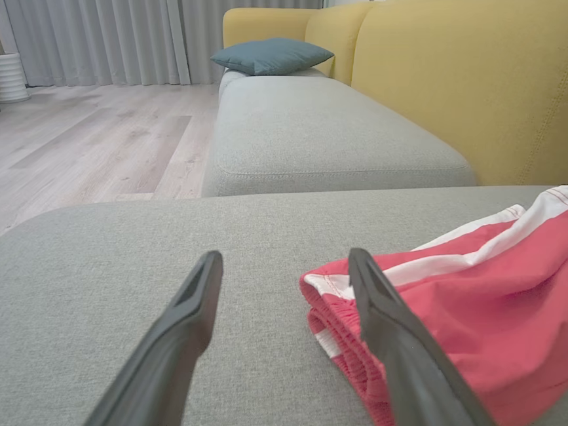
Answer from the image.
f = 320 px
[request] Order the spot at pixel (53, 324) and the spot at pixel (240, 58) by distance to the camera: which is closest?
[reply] the spot at pixel (53, 324)
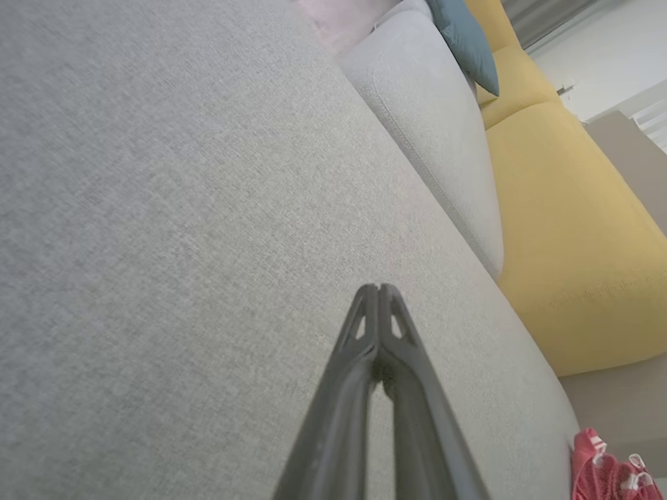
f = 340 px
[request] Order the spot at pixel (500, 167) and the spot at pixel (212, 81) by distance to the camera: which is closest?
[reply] the spot at pixel (212, 81)
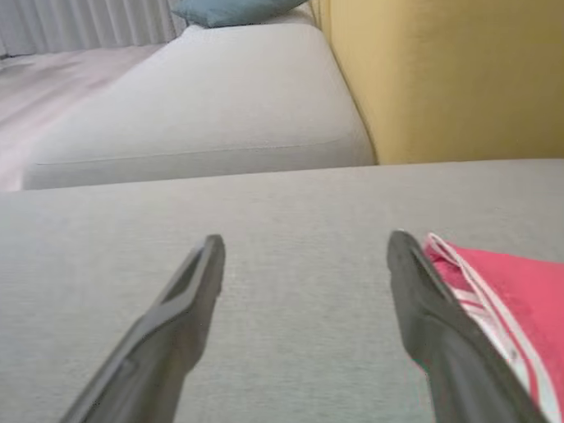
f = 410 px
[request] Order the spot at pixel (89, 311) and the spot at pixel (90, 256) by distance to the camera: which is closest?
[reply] the spot at pixel (89, 311)
